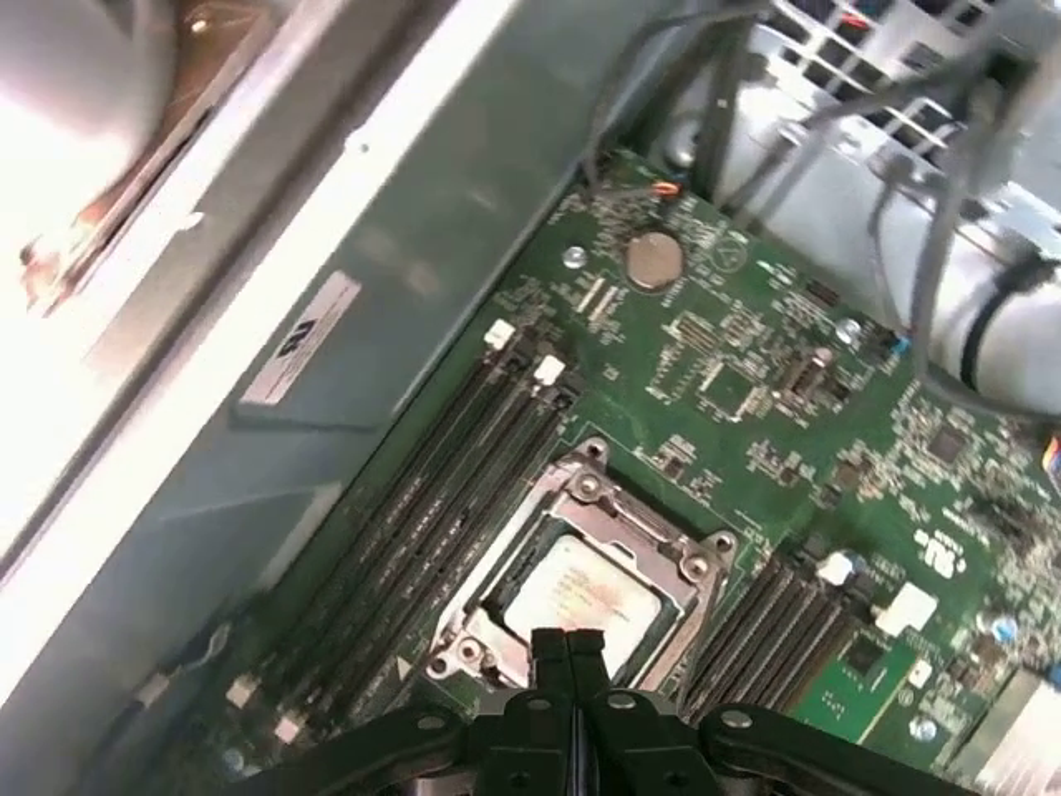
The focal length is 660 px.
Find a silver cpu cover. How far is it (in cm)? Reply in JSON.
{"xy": [584, 556], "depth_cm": 22.4}
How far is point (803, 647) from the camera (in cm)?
22.5
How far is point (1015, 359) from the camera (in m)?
0.245
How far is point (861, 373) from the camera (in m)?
0.233
